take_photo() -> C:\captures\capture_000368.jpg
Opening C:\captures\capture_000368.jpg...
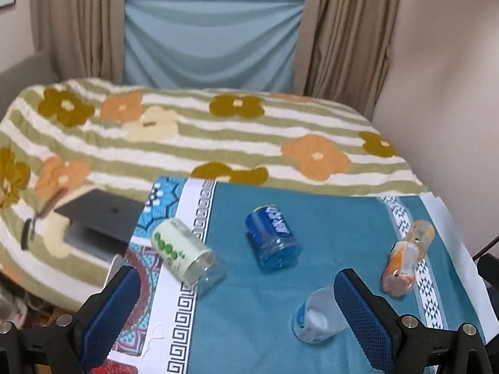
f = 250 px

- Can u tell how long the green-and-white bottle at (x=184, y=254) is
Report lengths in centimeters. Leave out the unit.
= 12.3
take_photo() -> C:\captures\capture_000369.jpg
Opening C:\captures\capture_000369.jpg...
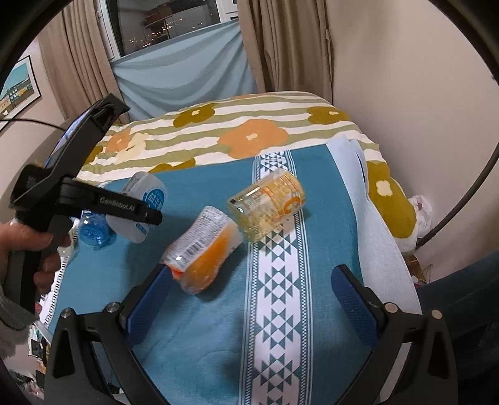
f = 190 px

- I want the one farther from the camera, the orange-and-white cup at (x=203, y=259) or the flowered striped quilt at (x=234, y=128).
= flowered striped quilt
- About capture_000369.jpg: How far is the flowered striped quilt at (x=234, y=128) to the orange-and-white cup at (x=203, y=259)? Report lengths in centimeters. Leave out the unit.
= 76.3
